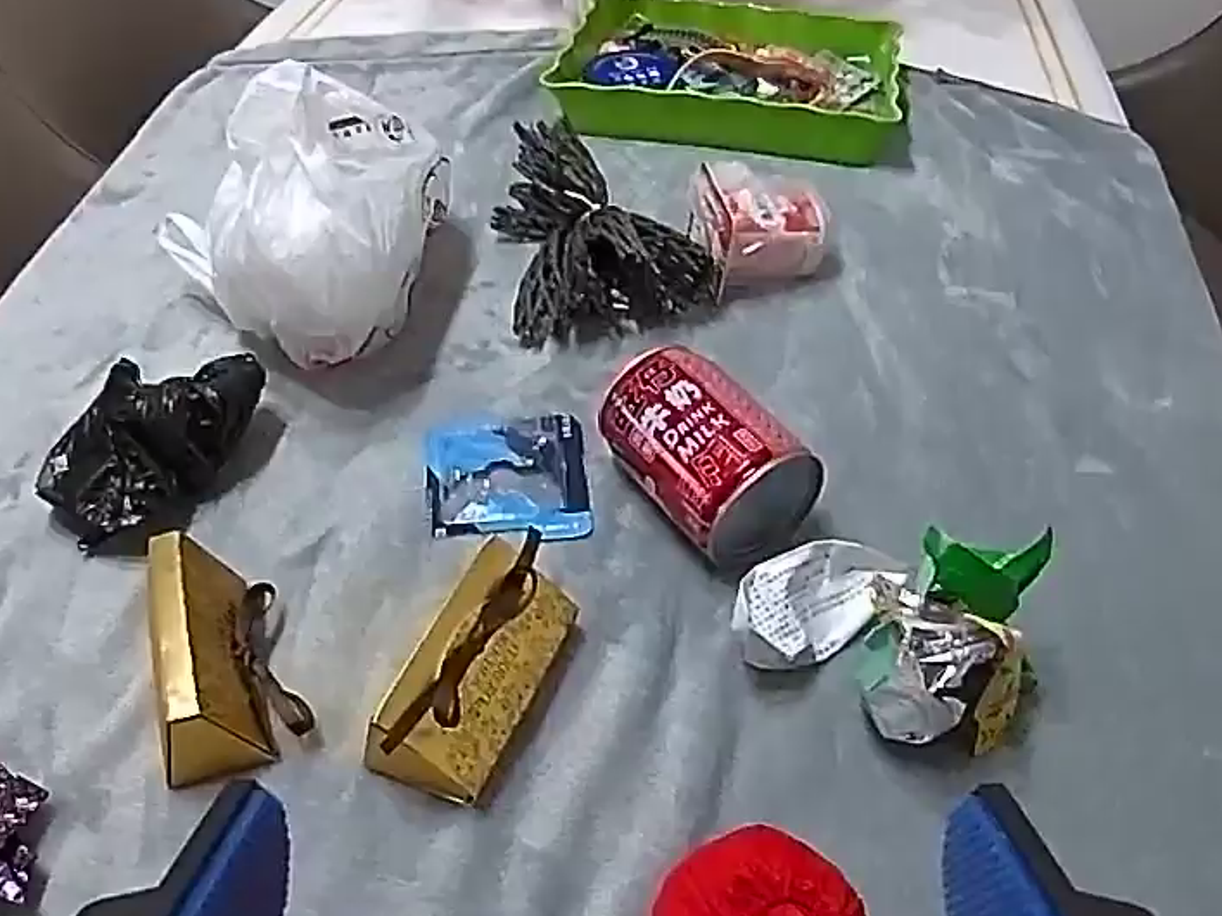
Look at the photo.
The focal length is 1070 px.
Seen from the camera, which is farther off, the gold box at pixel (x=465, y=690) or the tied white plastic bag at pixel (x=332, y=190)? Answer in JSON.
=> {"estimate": "tied white plastic bag"}
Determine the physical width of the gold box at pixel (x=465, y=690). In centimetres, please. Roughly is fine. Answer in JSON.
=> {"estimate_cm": 5}
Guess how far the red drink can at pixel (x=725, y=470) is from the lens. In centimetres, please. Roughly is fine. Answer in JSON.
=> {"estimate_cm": 44}
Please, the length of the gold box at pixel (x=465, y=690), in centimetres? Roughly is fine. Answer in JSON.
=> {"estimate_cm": 10}
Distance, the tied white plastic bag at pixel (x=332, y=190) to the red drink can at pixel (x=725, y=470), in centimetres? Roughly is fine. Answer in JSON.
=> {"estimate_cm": 22}
